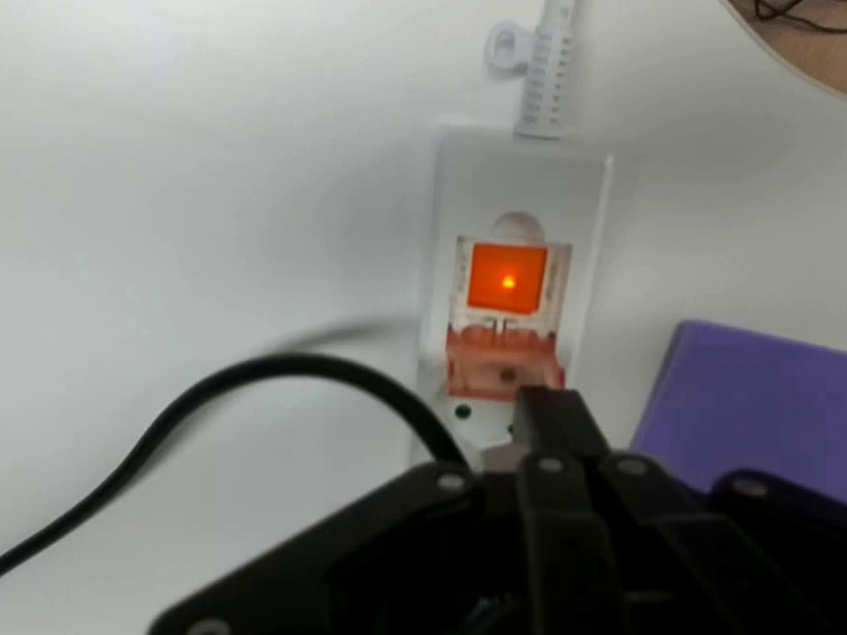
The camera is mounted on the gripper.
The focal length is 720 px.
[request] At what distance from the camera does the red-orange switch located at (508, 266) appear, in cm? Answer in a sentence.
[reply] The red-orange switch located at (508, 266) appears at a camera distance of 20.6 cm.
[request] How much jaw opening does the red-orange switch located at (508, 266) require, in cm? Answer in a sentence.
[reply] The red-orange switch located at (508, 266) is approximately 2.1 cm in width.
